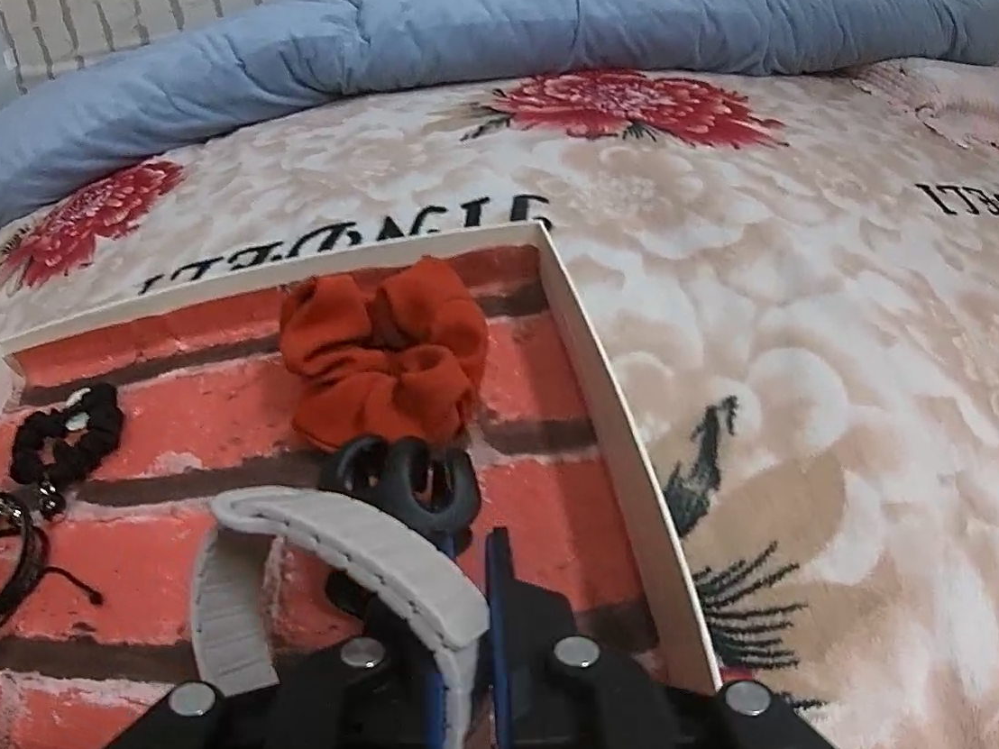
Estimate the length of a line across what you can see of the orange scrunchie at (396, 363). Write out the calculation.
Actual span: about 6.9 cm
Edges: (299, 375), (487, 341)
Span in pixels = sqrt((487 - 299)^2 + (375 - 341)^2) = 191 px
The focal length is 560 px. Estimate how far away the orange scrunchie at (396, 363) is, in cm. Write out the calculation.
Depth = focal length * actual span / span in pixels = 560 * 6.9 / 191 = 20.2 cm
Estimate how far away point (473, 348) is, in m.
0.195
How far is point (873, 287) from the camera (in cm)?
22.9
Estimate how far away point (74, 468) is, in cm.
19.8
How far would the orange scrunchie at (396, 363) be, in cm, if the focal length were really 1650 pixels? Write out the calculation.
Depth = focal length * actual span / span in pixels = 1650 * 6.9 / 191 = 59.6 cm
